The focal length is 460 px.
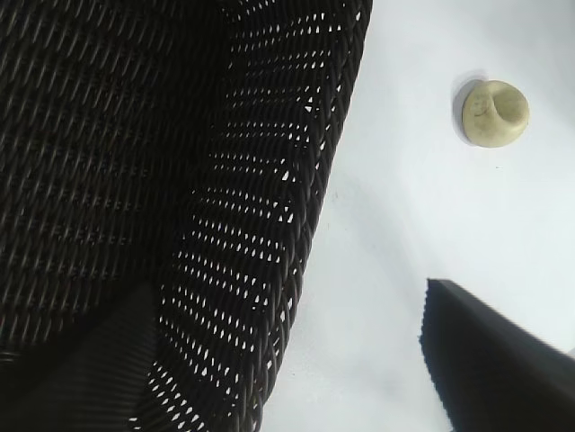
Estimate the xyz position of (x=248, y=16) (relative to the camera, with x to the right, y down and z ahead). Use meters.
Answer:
(-0.028, -0.119, 0.296)

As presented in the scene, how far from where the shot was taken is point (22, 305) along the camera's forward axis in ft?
0.830

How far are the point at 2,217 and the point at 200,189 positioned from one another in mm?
106

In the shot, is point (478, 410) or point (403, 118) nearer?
point (478, 410)

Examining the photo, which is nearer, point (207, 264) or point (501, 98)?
point (207, 264)

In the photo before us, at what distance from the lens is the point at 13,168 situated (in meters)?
0.245

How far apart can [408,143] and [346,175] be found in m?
0.071

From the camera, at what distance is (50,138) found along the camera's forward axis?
9.97 inches

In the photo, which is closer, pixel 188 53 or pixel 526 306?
pixel 188 53

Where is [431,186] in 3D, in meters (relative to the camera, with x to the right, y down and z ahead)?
(0.126, -0.016, 0.422)

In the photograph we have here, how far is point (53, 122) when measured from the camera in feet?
0.831

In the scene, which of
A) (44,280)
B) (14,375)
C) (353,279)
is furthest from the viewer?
(353,279)

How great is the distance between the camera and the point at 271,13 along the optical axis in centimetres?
27.9

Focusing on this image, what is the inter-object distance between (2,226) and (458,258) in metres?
0.376

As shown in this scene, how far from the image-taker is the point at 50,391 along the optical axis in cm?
6.9

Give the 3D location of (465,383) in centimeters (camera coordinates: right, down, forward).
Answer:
(3.7, 3.9, 10.0)

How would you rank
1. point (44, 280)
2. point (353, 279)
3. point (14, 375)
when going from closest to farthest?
point (14, 375), point (44, 280), point (353, 279)

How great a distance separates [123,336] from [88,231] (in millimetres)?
191

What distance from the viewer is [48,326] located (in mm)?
260

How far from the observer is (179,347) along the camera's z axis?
0.855 ft

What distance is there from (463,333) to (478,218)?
38.8 centimetres

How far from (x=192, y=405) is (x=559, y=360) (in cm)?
18.8

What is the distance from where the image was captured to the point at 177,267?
28.6 centimetres
